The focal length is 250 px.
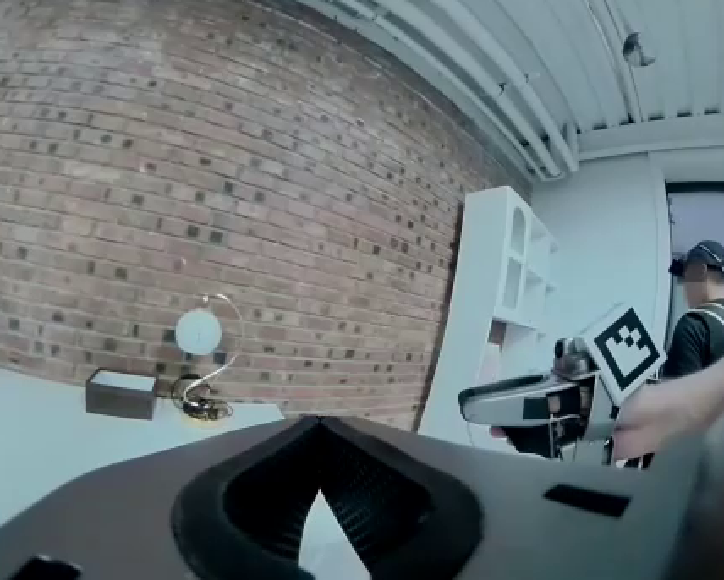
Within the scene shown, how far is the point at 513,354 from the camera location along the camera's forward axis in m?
1.653

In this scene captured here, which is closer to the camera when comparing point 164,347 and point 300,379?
point 164,347

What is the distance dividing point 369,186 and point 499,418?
3.420ft

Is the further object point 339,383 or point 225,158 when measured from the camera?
point 339,383

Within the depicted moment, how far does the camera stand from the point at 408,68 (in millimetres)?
1198

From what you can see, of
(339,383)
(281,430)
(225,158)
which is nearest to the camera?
(281,430)

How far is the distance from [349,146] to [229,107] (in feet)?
1.659

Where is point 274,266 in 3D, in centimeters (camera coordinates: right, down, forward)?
(-30.7, -8.5, 86.8)

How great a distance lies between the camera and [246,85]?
0.733m

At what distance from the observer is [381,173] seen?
1117 millimetres

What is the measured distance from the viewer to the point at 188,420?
595 millimetres

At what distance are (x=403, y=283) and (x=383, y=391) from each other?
0.542m

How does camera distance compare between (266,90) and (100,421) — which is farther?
(266,90)

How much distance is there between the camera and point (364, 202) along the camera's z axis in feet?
3.520

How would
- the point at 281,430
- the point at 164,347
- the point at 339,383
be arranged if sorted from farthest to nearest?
the point at 339,383, the point at 164,347, the point at 281,430

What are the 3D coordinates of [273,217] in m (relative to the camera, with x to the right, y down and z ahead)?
(-0.310, -0.261, 0.850)

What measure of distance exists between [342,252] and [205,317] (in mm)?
584

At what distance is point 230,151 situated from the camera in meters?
0.738

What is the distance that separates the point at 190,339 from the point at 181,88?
0.851 meters

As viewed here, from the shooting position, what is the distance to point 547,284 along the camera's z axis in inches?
64.11

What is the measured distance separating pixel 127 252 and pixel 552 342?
242.1 cm

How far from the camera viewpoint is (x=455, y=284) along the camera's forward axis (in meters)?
1.358

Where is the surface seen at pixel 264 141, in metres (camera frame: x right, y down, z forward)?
(-0.337, -0.545, 0.803)
